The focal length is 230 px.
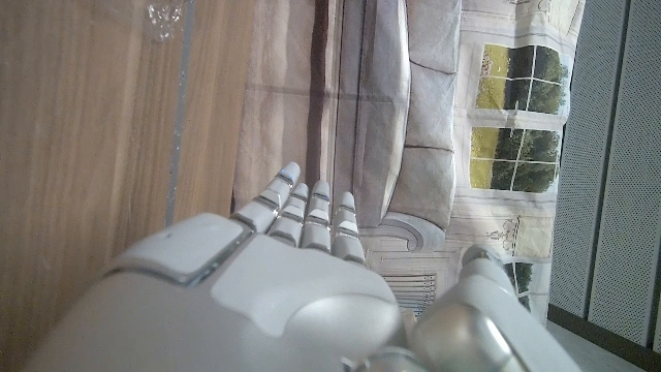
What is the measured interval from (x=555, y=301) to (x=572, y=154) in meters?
0.704

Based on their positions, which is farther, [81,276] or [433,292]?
[433,292]

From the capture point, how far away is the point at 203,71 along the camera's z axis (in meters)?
0.315

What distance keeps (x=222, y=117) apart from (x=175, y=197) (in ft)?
0.584

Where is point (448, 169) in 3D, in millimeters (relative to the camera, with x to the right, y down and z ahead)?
(285, -56, 575)

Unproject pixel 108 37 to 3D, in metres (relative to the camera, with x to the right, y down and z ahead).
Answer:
(-0.163, -0.104, 0.165)

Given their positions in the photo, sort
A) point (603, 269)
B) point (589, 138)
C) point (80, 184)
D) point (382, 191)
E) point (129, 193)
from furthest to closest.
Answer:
point (589, 138) → point (603, 269) → point (382, 191) → point (129, 193) → point (80, 184)

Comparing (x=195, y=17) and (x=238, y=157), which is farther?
(x=238, y=157)

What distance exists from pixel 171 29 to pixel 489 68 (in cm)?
68.0

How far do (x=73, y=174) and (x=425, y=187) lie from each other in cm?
58.5

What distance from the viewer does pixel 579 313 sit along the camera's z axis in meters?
1.081

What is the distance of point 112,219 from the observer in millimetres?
188

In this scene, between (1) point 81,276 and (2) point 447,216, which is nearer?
(1) point 81,276

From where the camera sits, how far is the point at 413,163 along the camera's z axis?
0.567 metres

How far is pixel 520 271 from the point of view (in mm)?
659

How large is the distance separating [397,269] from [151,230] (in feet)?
1.729

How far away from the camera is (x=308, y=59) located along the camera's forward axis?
534 mm

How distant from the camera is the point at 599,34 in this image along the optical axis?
3.812 ft

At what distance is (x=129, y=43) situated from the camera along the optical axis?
184 millimetres

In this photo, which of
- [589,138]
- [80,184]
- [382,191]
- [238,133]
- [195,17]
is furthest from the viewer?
[589,138]

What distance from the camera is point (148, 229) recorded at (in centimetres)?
23.7

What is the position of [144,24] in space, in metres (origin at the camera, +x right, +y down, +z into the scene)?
(-0.164, -0.135, 0.197)

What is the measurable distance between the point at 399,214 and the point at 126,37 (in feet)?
1.811
